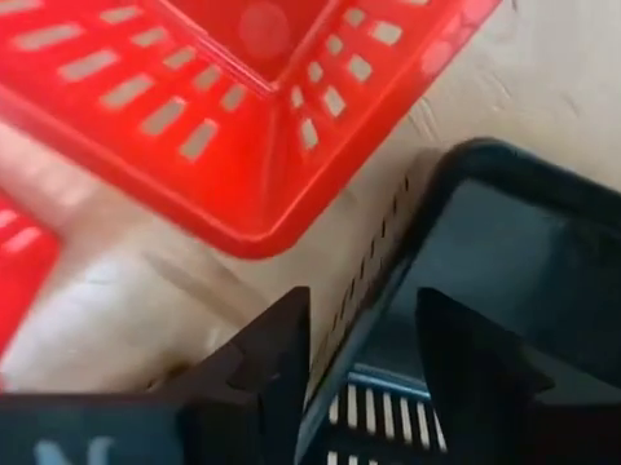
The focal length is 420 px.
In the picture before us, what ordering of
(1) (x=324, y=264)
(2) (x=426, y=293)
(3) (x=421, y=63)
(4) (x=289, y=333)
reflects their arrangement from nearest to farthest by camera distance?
(3) (x=421, y=63) → (4) (x=289, y=333) → (2) (x=426, y=293) → (1) (x=324, y=264)

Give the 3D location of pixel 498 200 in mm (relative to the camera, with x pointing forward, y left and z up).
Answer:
(123, -56, 9)

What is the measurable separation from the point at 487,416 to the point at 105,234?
0.12m

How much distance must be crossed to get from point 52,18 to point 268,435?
0.08 metres

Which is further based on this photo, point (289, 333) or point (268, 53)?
point (268, 53)

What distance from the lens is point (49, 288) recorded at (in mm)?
141

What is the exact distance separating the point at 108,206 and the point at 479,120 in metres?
0.11

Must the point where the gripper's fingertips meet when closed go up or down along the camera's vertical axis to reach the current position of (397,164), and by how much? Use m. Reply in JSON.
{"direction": "up", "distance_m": 0.038}

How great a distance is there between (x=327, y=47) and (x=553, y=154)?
0.07m

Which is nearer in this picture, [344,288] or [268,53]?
[268,53]

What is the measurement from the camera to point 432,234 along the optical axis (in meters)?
0.13

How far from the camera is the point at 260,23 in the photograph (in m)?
0.10

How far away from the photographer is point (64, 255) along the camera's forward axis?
0.443 ft

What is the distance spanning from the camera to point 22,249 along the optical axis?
0.11 meters

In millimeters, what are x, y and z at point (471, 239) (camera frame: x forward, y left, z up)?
(129, -50, -2)

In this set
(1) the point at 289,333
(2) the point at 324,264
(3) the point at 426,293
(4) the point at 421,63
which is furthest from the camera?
(2) the point at 324,264

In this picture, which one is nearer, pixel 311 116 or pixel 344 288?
pixel 311 116

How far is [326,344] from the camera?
14.8 centimetres

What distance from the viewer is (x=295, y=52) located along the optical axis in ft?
0.34

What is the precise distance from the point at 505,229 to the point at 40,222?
0.14m

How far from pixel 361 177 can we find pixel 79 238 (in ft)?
0.29

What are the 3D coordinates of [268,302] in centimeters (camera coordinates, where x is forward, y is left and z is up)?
(14.4, 1.4, -2.4)

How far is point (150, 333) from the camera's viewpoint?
5.91 inches

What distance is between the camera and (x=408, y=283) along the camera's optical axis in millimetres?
139

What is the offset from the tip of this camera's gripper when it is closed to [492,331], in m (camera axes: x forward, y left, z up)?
(-0.034, -0.017, 0.001)

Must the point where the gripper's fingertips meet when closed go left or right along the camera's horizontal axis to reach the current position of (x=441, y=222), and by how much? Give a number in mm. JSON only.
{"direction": "right", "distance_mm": 25}

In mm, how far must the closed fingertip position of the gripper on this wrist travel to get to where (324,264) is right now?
31
